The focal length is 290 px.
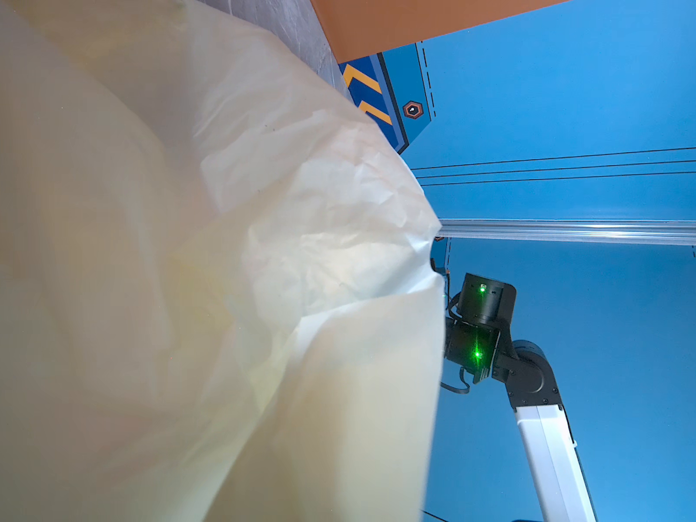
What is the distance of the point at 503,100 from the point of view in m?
0.571

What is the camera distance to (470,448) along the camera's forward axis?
763 mm

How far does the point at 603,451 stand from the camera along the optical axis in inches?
25.98

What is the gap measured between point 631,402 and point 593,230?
40.6 centimetres

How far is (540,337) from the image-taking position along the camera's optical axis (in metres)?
0.789

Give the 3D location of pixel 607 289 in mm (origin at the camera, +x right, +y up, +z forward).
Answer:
(684, -70, 764)

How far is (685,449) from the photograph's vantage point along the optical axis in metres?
0.610

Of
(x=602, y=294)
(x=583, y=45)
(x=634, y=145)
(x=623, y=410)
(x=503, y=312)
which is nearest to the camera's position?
(x=503, y=312)

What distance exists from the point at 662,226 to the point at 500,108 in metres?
0.552

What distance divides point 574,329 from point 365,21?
32.88 inches

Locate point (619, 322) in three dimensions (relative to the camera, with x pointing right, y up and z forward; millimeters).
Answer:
(682, -145, 730)

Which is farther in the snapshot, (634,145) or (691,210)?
(691,210)

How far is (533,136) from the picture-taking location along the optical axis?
0.627 m

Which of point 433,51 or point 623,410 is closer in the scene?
point 433,51

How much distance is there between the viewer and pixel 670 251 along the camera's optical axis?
2.425ft

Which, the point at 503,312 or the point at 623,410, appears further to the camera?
the point at 623,410

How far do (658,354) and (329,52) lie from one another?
0.955 meters

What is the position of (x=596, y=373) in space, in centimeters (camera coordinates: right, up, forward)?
(60.7, -25.8, 71.4)

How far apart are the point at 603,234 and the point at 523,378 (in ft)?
2.219

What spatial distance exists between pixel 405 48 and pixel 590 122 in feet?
1.276

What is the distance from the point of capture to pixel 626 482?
2.058 feet

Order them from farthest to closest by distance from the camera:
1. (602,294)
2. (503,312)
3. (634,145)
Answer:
(602,294)
(634,145)
(503,312)

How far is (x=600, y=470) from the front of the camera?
65.0cm
